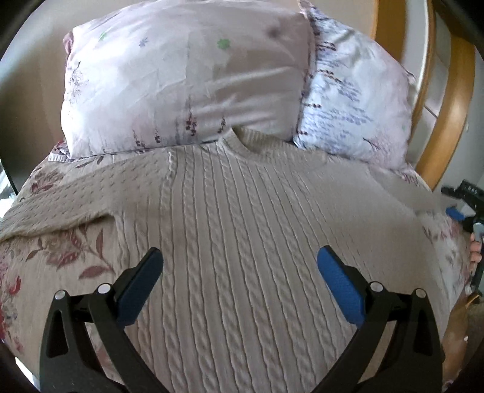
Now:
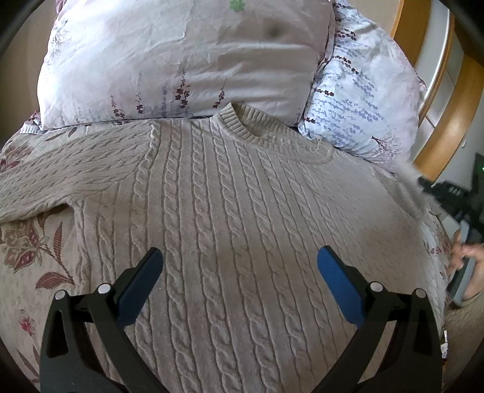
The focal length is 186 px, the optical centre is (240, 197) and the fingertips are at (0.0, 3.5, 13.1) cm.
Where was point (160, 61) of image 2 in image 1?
[169, 100]
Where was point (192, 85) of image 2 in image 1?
[198, 117]
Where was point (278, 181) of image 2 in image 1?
[274, 188]
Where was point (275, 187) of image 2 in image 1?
[271, 193]
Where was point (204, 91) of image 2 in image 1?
[208, 121]
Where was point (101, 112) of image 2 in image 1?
[125, 143]
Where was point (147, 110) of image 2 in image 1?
[163, 140]
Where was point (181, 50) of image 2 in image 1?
[185, 89]
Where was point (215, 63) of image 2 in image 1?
[214, 97]
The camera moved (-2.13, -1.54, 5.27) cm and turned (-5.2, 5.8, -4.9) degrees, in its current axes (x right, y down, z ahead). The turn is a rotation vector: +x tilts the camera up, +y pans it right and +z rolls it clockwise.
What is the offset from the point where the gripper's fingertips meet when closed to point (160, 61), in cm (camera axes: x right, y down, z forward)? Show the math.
Match in image 1: (169, 100)
Lens distortion: too large to triangulate
Depth by eye ≈ 16.9 cm
Right of the camera ≈ -10.1 cm
Down from the camera ≈ -17.0 cm
Offset = (right, down, depth) - fingertips = (-10.1, -17.0, 16.9) - (0.0, 3.5, 13.1) = (-10.1, -20.5, 3.8) cm
If I closed now, would that point be between the fingertips? no
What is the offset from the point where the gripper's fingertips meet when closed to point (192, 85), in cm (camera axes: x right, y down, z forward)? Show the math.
Match in image 1: (198, 117)
Lens distortion: too large to triangulate
Depth by eye ≈ 21.0 cm
Right of the camera ≈ -6.5 cm
Down from the camera ≈ -15.1 cm
Offset = (right, down, depth) - fingertips = (-6.5, -15.1, 21.0) - (0.0, 3.5, 13.1) = (-6.5, -18.6, 7.9) cm
If I closed now, would that point be between the fingertips? no
